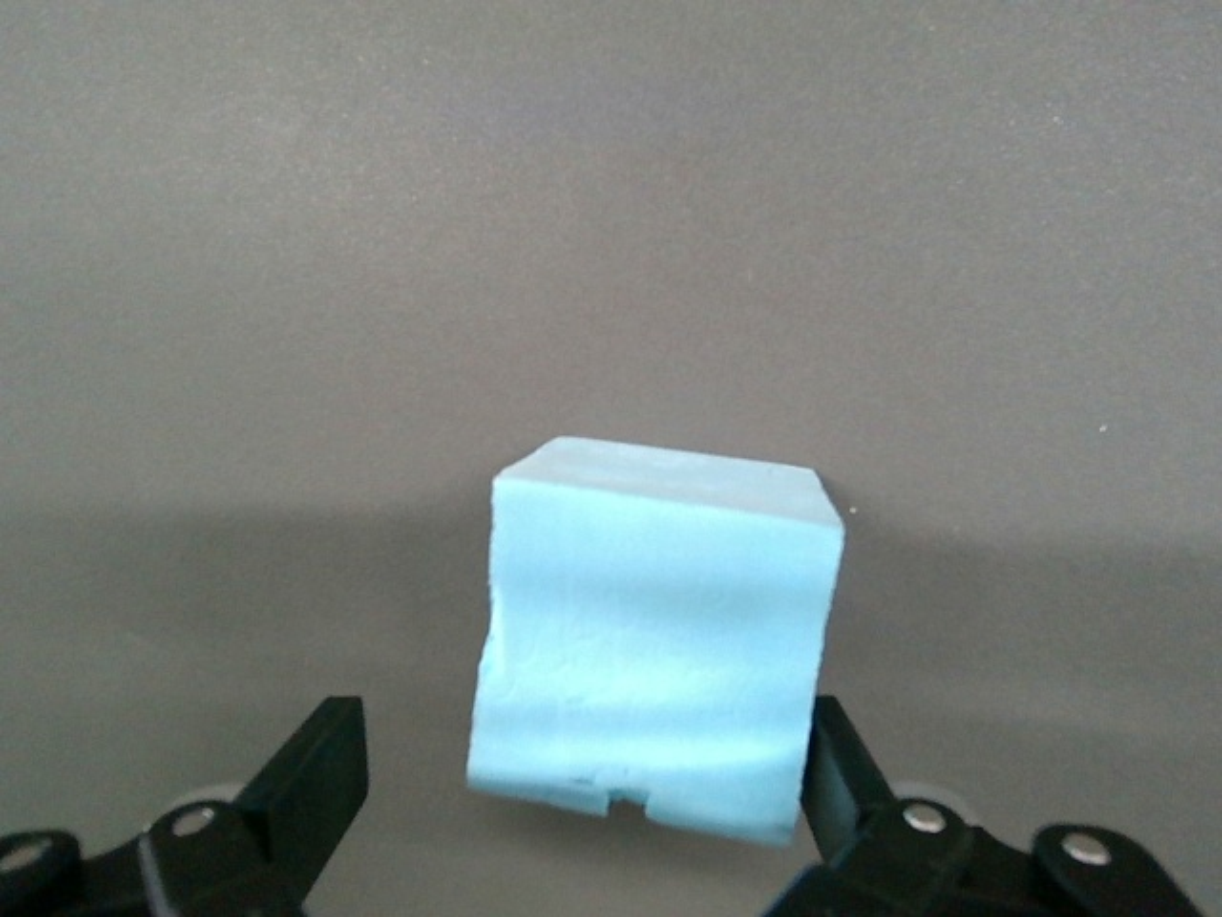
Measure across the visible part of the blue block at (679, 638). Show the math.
Real span ≈ 5.8 cm
Edges: (490, 607), (818, 661)
Span in pixels = √((818 - 490)² + (661 - 607)²) = 332 px
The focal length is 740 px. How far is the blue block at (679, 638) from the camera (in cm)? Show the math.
Distance from the camera = focal length · real span / span in pixels = 740 · 5.8 / 332 = 12.9 cm
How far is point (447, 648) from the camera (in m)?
0.194
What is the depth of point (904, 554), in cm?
17.8
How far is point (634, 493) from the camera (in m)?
0.128
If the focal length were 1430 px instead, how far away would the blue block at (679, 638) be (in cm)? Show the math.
Distance from the camera = focal length · real span / span in pixels = 1430 · 5.8 / 332 = 25.0 cm
